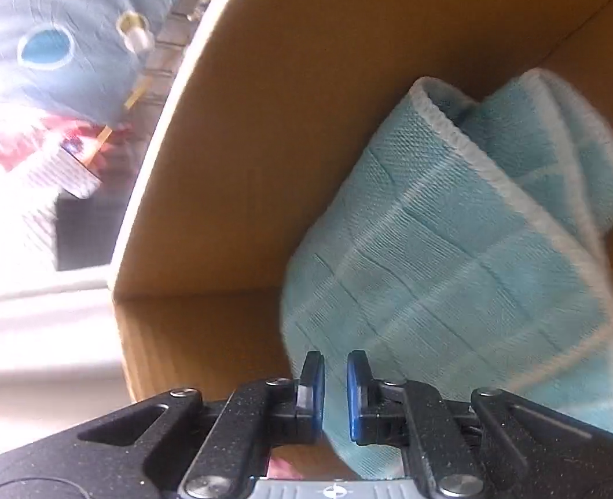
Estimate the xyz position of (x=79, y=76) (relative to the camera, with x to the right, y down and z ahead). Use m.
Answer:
(-0.902, -0.676, 1.437)

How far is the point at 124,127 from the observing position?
176.3 cm

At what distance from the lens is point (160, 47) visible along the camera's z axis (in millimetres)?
1527

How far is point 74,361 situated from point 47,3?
1.174m

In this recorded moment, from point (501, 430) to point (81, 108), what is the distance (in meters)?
1.898

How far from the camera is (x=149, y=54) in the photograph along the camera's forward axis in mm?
1481

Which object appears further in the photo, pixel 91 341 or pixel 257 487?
pixel 91 341

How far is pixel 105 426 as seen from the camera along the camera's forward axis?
72mm

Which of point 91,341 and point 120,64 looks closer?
point 91,341

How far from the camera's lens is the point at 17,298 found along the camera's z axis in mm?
883

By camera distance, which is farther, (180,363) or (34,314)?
(34,314)

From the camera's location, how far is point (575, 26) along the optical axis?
0.344ft

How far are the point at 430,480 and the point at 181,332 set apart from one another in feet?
0.530

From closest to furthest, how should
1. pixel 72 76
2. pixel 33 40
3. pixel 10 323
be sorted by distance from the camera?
pixel 10 323 < pixel 33 40 < pixel 72 76

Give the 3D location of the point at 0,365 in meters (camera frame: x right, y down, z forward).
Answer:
(-0.703, 0.255, 0.778)

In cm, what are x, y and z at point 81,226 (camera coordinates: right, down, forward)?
(-69.4, -7.2, 120.4)

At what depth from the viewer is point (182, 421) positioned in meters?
0.079

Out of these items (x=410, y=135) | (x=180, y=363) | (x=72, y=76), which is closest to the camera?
(x=410, y=135)

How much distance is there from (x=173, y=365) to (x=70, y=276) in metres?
0.957

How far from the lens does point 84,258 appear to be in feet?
3.768

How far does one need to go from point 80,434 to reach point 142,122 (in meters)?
1.926

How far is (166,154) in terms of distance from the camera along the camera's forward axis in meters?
0.118

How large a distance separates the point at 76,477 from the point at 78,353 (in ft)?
3.247
